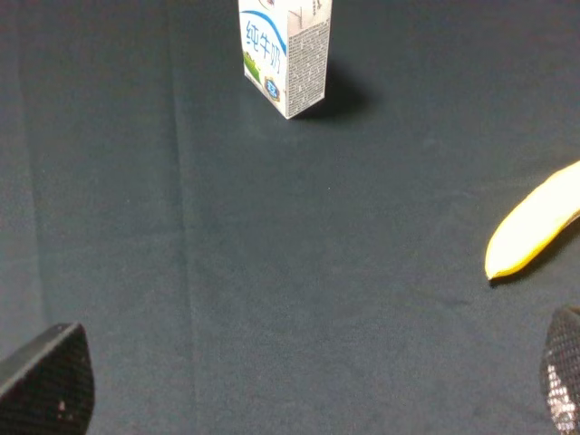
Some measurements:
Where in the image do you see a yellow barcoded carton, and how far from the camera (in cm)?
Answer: Not in this picture
So is the point at (341, 269) further from the camera than 30cm, would you say? Reply YES or NO.
Answer: YES
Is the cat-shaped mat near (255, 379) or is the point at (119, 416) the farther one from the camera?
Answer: Can't see any cat-shaped mat
Is it the banana near (535, 227) or the point at (393, 54) that's closer to the camera?
Answer: banana near (535, 227)
Can the camera see the carton right now? Reply YES or NO.
Answer: YES
